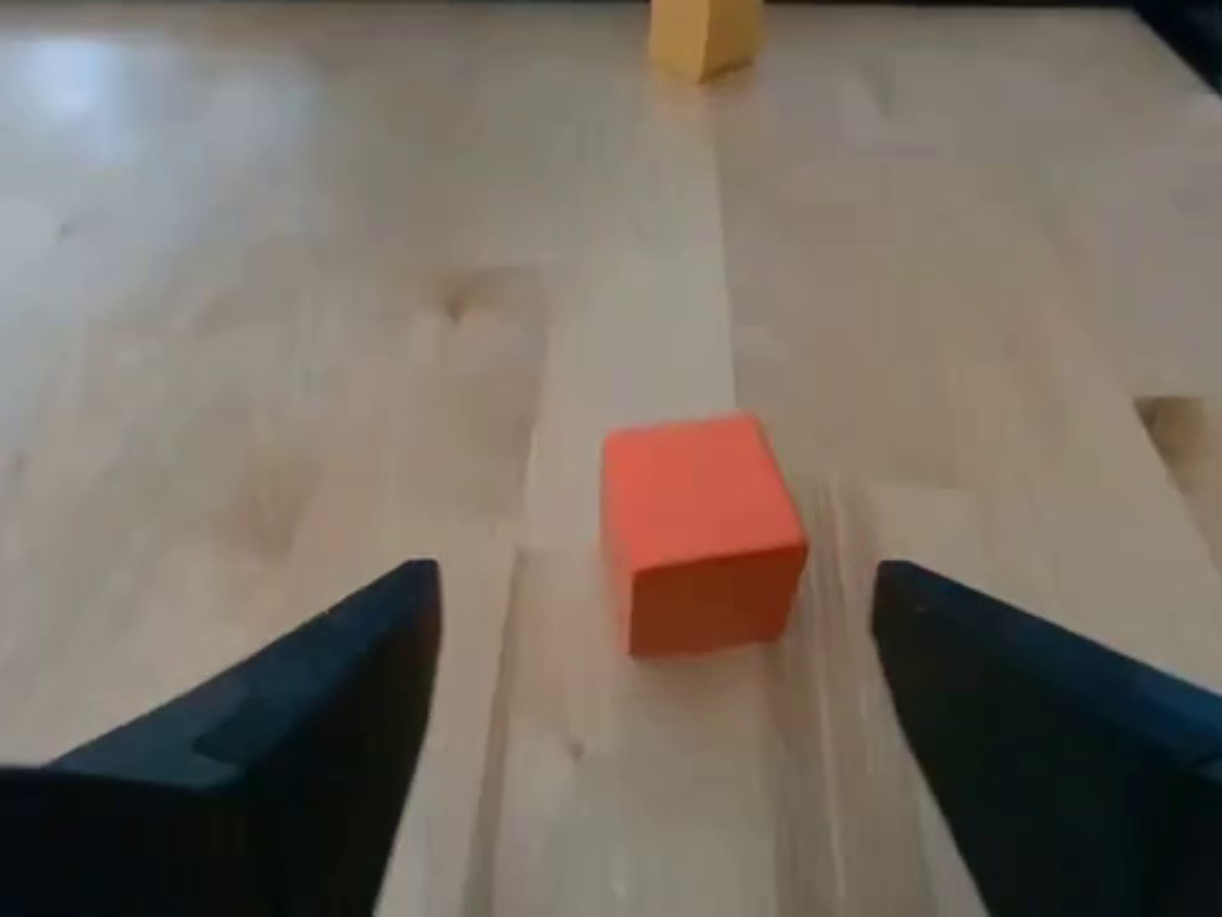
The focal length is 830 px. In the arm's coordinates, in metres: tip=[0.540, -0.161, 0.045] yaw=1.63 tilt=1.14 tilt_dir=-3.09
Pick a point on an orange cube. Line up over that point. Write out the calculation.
Orange cube: pixel (703, 526)
Going straight down, the gripper lands at: (634, 756)
Error right in the image: about 0.010 m
Error up in the image: about 0.024 m
Image right, in the arm's axes = (cos(yaw), sin(yaw)) = (cos(1.63), sin(1.63)) = (-0.059, 0.998)
Image up, in the arm's axes = (-sin(yaw), cos(yaw)) = (-0.998, -0.059)
Move = error right * image right + error up * image up = 0.010 * (-0.059, 0.998) + 0.024 * (-0.998, -0.059) = (-0.025, 0.009) m
Goal = tip + move = (0.540, -0.161) + (-0.025, 0.009) = (0.515, -0.152) m
Length of the move = sqrt((-0.025)^2 + 0.009^2) = 0.027 m
Lined up before the move (within 0.02 m)? 0.027 >= 0.02, so no
